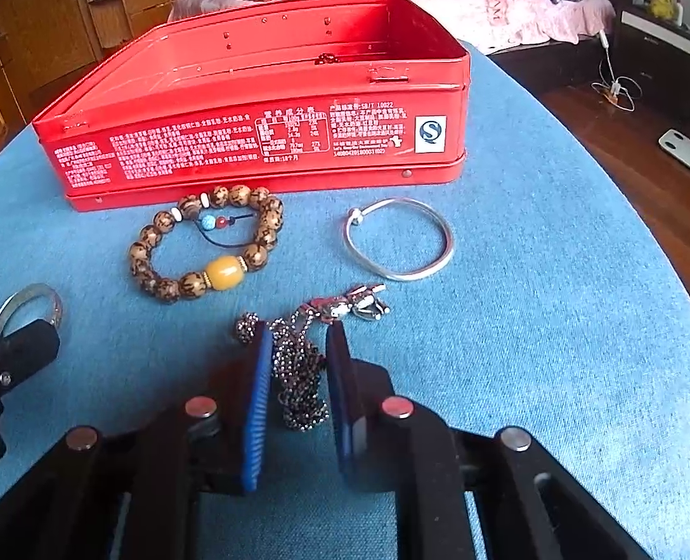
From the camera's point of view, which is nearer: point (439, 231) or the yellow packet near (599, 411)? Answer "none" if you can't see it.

none

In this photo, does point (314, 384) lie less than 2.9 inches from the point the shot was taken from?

no

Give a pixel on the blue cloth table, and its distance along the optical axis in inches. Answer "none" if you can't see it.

(551, 331), 5.4 inches

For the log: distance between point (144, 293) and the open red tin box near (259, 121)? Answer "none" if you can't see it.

I'd say 3.8 inches.

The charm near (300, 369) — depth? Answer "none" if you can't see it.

Estimated at 4.6 inches.

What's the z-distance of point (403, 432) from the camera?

Close to 2.8 inches.

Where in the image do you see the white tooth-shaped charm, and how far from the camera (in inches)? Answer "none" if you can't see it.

none

